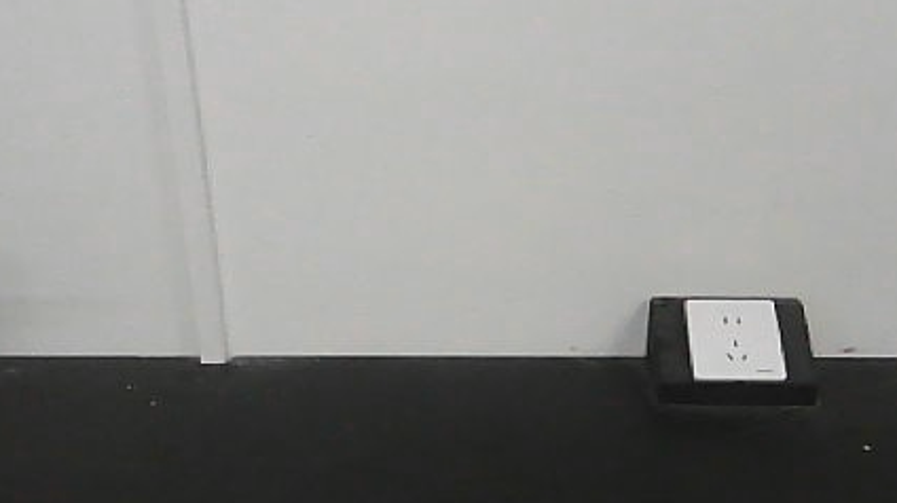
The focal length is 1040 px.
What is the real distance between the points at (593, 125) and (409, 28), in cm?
18.7
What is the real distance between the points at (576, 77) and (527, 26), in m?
0.064
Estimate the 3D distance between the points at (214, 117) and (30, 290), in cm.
27.7
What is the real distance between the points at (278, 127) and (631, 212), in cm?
33.7
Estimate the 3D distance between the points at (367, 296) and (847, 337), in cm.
48.3
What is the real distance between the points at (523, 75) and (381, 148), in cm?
14.8
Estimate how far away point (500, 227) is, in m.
0.998
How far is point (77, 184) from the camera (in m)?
0.985
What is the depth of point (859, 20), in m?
0.918
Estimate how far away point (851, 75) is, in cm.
93.7
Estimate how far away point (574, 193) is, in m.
0.982
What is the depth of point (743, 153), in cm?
96.0
